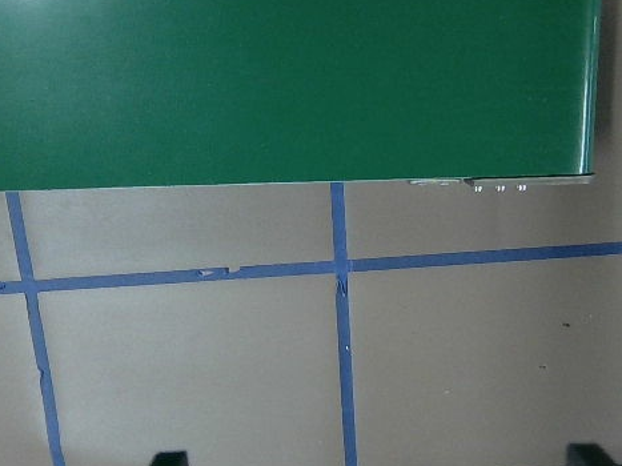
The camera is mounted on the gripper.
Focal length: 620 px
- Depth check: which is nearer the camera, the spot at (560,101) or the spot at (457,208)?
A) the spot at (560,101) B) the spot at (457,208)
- A
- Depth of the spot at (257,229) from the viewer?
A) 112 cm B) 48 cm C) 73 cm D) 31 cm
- B
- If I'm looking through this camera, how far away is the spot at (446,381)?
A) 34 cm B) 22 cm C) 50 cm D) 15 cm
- C
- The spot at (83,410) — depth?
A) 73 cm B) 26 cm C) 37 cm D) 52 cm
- D
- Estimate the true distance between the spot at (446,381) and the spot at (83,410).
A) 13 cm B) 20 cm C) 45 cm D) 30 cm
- D
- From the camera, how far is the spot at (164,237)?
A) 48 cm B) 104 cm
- A
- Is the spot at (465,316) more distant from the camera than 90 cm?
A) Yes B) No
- B
